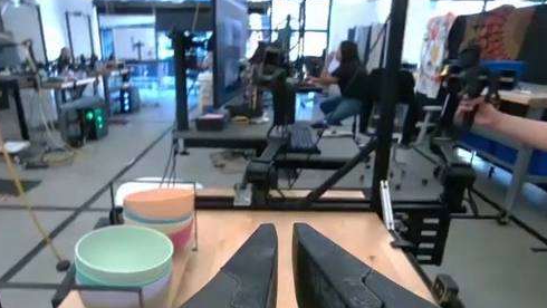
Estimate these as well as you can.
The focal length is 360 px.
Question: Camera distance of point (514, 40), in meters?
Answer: Approx. 3.726m

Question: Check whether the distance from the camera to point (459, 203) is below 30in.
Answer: No

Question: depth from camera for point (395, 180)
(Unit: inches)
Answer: Approx. 152.0in

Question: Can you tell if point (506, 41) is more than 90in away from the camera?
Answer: Yes

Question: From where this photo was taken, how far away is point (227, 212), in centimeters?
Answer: Approx. 109.6cm

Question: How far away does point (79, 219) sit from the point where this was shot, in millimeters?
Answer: Approx. 2743mm

